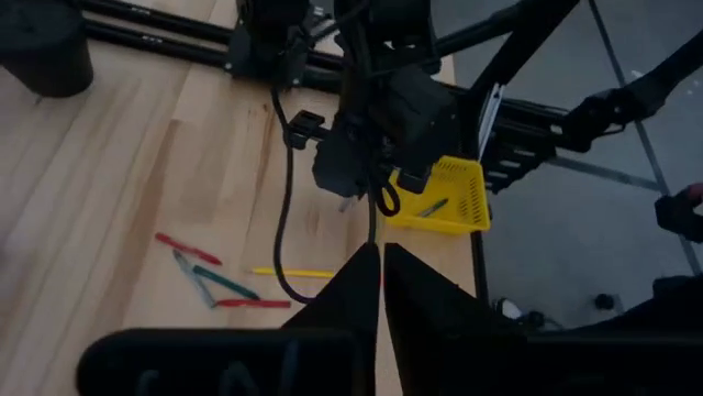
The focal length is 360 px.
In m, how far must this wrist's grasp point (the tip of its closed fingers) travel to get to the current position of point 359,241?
0.401

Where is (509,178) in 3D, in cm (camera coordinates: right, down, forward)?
(34.9, -5.1, 79.6)

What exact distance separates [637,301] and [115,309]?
204.5cm

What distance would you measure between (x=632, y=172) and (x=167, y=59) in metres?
2.413

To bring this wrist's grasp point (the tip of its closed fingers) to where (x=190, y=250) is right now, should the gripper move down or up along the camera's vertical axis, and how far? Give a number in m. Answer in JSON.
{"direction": "down", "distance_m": 0.042}

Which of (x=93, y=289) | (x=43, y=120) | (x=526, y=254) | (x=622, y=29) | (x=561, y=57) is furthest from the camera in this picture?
(x=622, y=29)

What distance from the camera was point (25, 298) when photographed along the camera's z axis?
37.6 cm

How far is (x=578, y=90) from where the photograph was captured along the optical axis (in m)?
2.252

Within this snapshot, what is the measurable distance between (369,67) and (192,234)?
1.013ft

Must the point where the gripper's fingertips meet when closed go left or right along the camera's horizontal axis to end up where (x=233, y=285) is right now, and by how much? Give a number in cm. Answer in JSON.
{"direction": "left", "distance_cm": 15.7}

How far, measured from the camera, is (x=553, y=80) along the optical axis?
87.84 inches

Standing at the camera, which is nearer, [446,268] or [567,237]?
[446,268]

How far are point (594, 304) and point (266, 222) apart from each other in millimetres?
1669

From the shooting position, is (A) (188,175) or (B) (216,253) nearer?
(B) (216,253)

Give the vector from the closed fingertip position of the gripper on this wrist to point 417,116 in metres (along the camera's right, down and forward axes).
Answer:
(0.042, -0.089, 0.181)

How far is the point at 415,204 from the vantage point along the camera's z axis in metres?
0.562

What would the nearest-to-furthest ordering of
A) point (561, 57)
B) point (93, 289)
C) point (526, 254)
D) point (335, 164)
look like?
point (335, 164)
point (93, 289)
point (526, 254)
point (561, 57)

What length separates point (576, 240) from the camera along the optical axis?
1705 mm

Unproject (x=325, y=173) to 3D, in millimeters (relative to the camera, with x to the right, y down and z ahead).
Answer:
(-29, -29, 367)

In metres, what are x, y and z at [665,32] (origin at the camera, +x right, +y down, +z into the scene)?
(2.585, -1.400, 2.927)

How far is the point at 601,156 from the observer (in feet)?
6.641

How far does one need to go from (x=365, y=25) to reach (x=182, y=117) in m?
0.352

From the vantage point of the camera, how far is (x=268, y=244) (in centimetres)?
47.2

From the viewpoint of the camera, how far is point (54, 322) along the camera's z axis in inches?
14.67

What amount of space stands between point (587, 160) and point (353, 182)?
2091 mm

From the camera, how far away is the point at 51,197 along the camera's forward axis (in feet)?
1.396

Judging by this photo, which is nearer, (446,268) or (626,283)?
(446,268)
